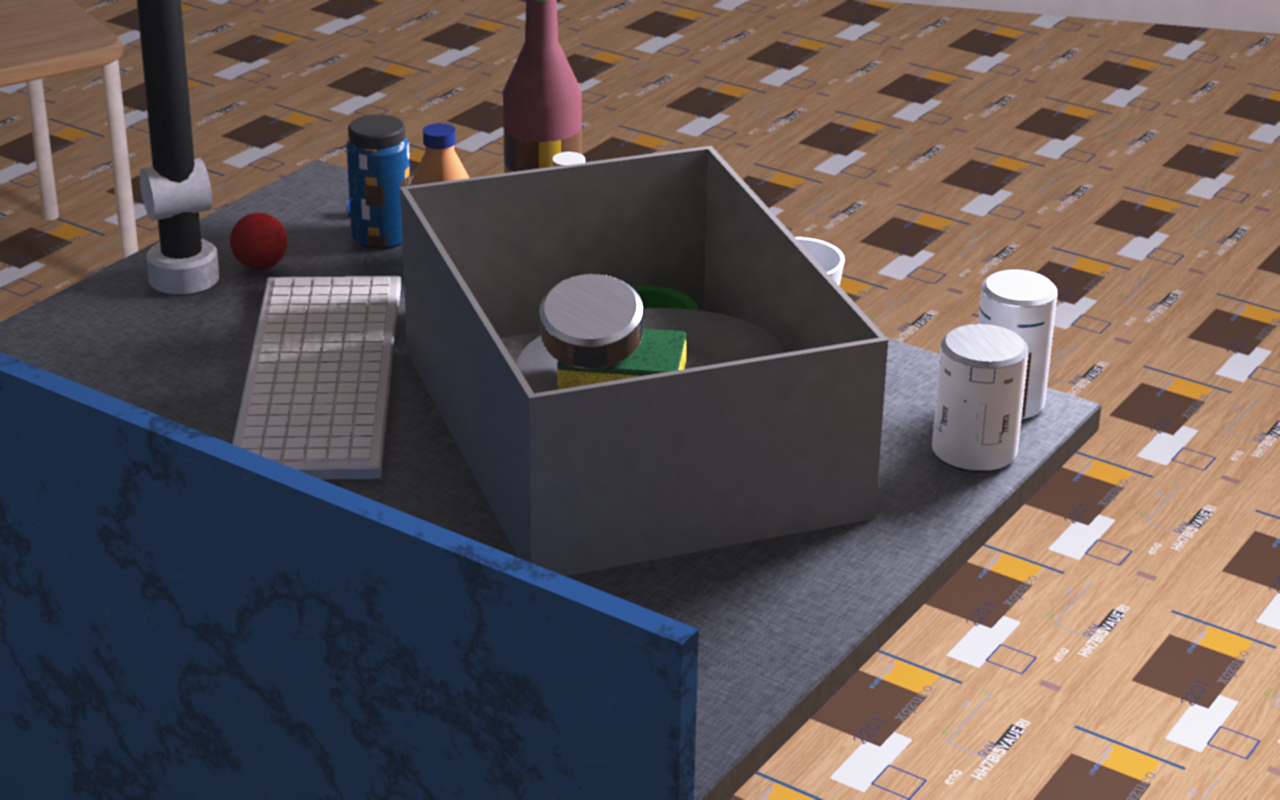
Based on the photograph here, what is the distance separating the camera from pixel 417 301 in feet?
7.028

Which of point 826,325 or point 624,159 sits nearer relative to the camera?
point 826,325

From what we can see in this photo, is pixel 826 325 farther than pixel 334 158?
No

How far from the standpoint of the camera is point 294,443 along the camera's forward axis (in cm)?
204.4

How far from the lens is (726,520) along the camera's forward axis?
1.931m

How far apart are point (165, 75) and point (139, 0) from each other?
0.074 meters

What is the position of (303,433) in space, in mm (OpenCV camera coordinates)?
(-292, 29, 2059)

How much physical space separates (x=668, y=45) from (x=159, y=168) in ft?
9.441

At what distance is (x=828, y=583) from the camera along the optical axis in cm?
189.9

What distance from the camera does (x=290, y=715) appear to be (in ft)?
5.983

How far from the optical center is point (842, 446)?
6.346 ft

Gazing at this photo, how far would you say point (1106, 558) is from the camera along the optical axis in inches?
132.34

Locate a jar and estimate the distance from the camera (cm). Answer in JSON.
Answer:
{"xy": [377, 179], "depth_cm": 236.2}

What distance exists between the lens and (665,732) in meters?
1.592

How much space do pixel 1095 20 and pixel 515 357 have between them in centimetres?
328.6

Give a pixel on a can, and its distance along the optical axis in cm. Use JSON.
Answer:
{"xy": [979, 397], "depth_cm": 200.6}

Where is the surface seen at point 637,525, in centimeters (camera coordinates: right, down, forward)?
(-0.2, 10.1, 190.3)

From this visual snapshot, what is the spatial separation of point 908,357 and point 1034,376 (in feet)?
0.518

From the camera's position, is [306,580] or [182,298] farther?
[182,298]
